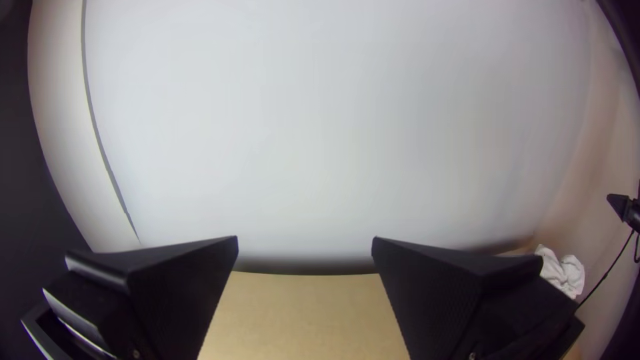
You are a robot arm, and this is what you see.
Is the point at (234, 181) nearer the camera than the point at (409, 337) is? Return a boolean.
false

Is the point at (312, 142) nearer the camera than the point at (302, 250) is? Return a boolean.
true

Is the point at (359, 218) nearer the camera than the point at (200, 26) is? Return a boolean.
false

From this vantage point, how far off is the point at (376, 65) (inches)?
about 16.2 inches

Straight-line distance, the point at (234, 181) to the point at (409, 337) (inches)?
about 21.6 inches

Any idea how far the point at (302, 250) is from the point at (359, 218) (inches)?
about 7.9 inches

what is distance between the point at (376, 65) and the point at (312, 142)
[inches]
about 8.7 inches

